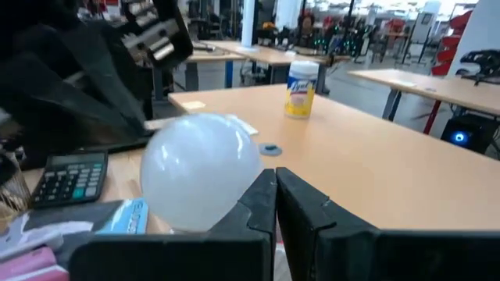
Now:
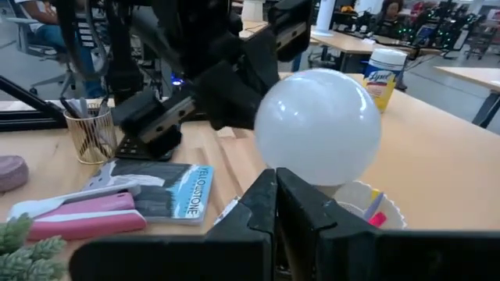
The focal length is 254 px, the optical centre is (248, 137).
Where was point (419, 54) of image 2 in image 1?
[334, 61]
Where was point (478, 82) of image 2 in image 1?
[382, 81]
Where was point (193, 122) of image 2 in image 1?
[123, 153]
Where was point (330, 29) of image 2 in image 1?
[255, 44]
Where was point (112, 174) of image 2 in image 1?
[24, 229]
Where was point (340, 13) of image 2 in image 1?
[262, 29]
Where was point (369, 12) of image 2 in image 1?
[287, 27]
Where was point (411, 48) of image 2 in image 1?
[327, 57]
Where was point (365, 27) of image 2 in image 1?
[286, 40]
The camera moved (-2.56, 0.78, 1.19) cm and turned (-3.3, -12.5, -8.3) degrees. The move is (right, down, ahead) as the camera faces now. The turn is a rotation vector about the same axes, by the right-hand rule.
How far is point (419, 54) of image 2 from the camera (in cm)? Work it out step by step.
Match in image 1: (334, 61)
Lens distortion: small
Without the rotation = (334, 61) rotated by (3.3, 12.5, 8.3) degrees = (417, 55)
Parallax in x = 417 − 419 = -2 px, too small to triangulate
Depth ≈ 270.1 cm
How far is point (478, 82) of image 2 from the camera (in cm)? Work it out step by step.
Match in image 1: (382, 81)
Lens distortion: small
Without the rotation = (382, 81) rotated by (3.3, 12.5, 8.3) degrees = (476, 83)
Parallax in x = 476 − 478 = -2 px, too small to triangulate
Depth ≈ 167.5 cm
